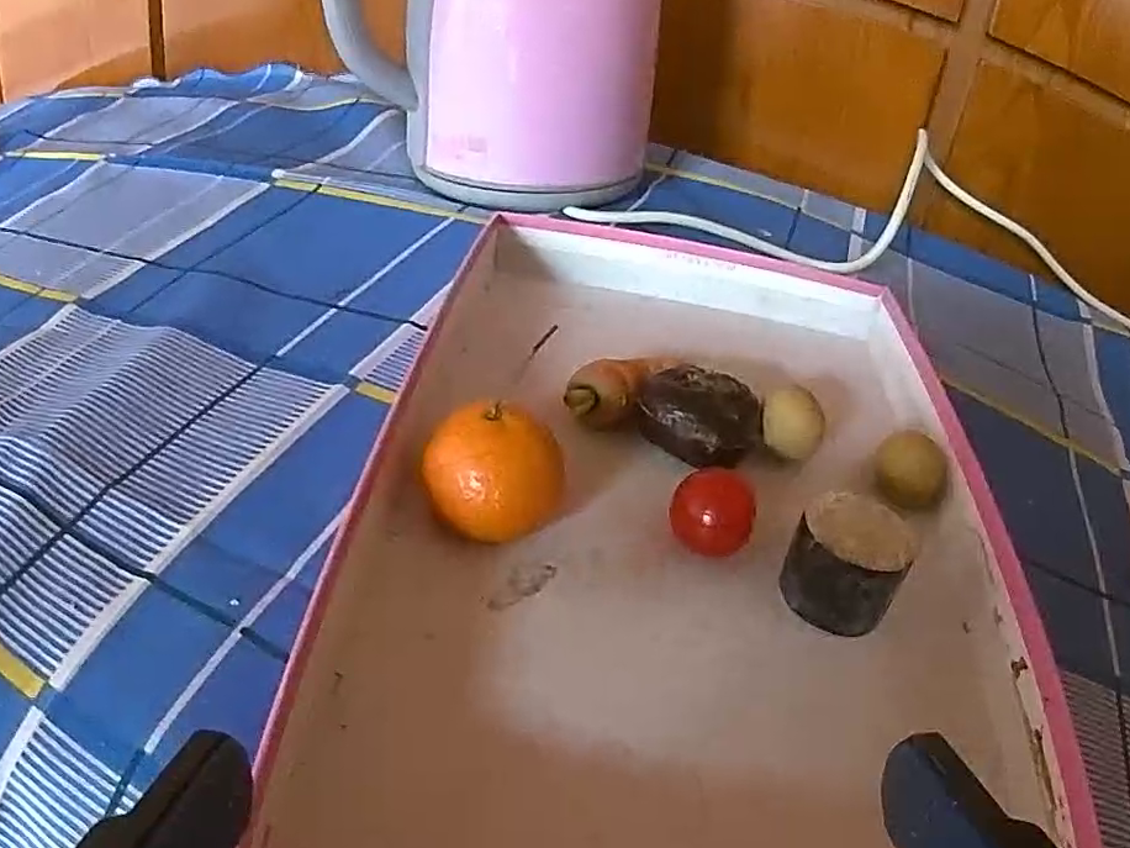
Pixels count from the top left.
(1) Let me know whether the red tomato exceeds 5 cm in width. Write 1 for yes and 0 for no.
Solution: 0
(2) Guess how far the red tomato is from the lens. Report lengths in cm. Leave out the unit.
Solution: 20.5
(3) How long would a straight line from the pink-rimmed tray at x=1003, y=553 to the dark cut cylinder at x=848, y=562 be, in cm? Leave out the unit.
Solution: 5.9
(4) The dark cut cylinder and the pink electric kettle: which of them is farther from the lens?
Solution: pink electric kettle
(5) From where this photo was taken, how far away is the pink-rimmed tray, in cm? Leave out the unit.
Solution: 19.9
